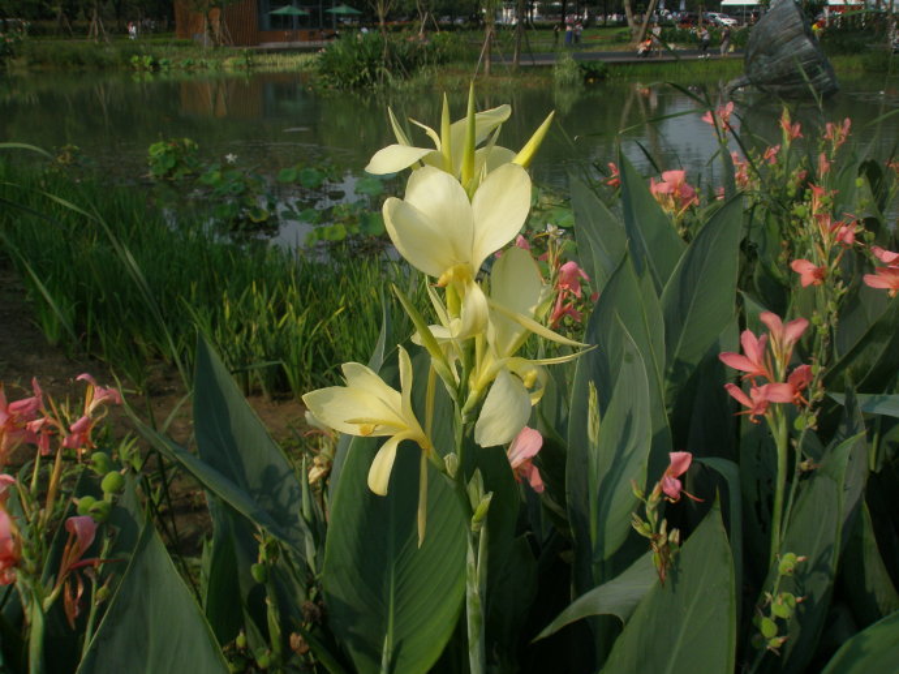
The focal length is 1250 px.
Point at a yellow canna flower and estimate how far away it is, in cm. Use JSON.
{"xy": [504, 347], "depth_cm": 105.7}
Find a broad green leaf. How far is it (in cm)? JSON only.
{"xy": [387, 554], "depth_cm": 131.4}
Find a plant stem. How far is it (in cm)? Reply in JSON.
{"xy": [781, 479], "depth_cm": 129.5}
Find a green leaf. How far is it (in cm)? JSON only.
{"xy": [618, 447], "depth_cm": 137.3}
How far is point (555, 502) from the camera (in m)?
1.522
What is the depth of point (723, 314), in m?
1.711
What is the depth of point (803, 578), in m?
1.309
